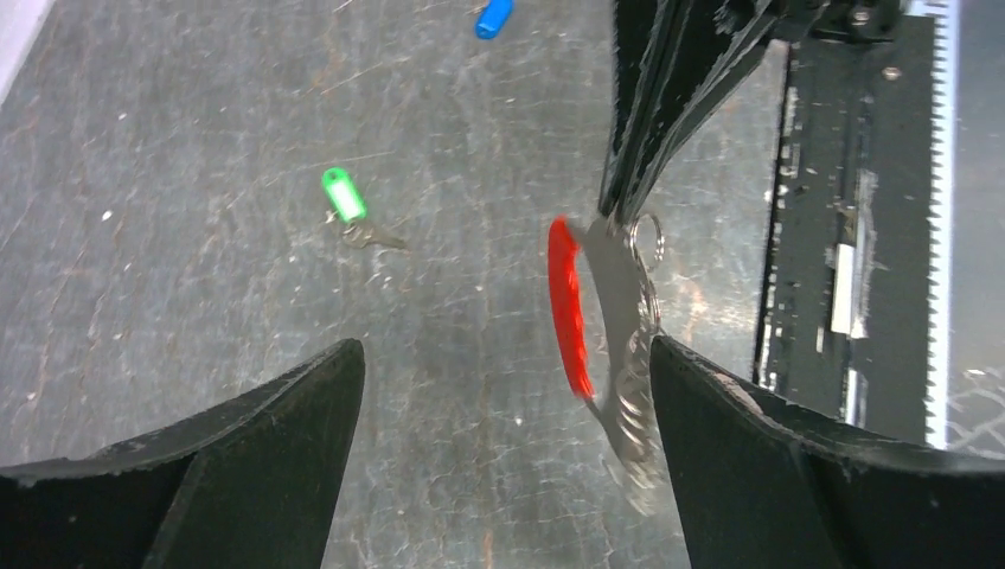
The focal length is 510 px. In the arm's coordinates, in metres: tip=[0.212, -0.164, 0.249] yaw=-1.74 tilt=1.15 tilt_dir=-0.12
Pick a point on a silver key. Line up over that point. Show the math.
Silver key: pixel (360, 234)
Where the gripper would land: (543, 394)
Gap right in the image ≈ -0.146 m
Gap up in the image ≈ 0.131 m
Image right, in the arm's axes = (cos(yaw), sin(yaw)) = (cos(-1.74), sin(-1.74)) = (-0.168, -0.986)
Image up, in the arm's axes = (-sin(yaw), cos(yaw)) = (0.986, -0.168)
Move = gap right × image right + gap up × image up = -0.146 × (-0.168, -0.986) + 0.131 × (0.986, -0.168) = (0.154, 0.122) m
Goal = tip + move = (0.212, -0.164) + (0.154, 0.122) = (0.366, -0.042) m
Length of the move = √(0.154² + 0.122²) = 0.196 m
Lined up before moving (within 0.02 m)? 0.196 ≥ 0.02, so no
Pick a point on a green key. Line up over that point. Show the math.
Green key: pixel (337, 183)
Where the gripper would land: (543, 394)
Gap right in the image ≈ -0.159 m
Gap up in the image ≈ 0.168 m
Image right, in the arm's axes = (cos(yaw), sin(yaw)) = (cos(-1.74), sin(-1.74)) = (-0.168, -0.986)
Image up, in the arm's axes = (-sin(yaw), cos(yaw)) = (0.986, -0.168)
Move = gap right × image right + gap up × image up = -0.159 × (-0.168, -0.986) + 0.168 × (0.986, -0.168) = (0.192, 0.129) m
Goal = tip + move = (0.212, -0.164) + (0.192, 0.129) = (0.404, -0.035) m
Length of the move = √(0.192² + 0.129²) = 0.231 m
Lined up before moving (within 0.02 m)? 0.231 ≥ 0.02, so no
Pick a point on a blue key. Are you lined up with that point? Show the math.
Blue key: pixel (493, 26)
Where the gripper would land: (543, 394)
Gap right in the image ≈ -0.036 m
Gap up in the image ≈ 0.323 m
Image right, in the arm's axes = (cos(yaw), sin(yaw)) = (cos(-1.74), sin(-1.74)) = (-0.168, -0.986)
Image up, in the arm's axes = (-sin(yaw), cos(yaw)) = (0.986, -0.168)
Move = gap right × image right + gap up × image up = -0.036 × (-0.168, -0.986) + 0.323 × (0.986, -0.168) = (0.325, -0.019) m
Goal = tip + move = (0.212, -0.164) + (0.325, -0.019) = (0.537, -0.183) m
Length of the move = √(0.325² + (-0.019)²) = 0.326 m
Lined up (within 0.02 m)? 0.326 ≥ 0.02, so no
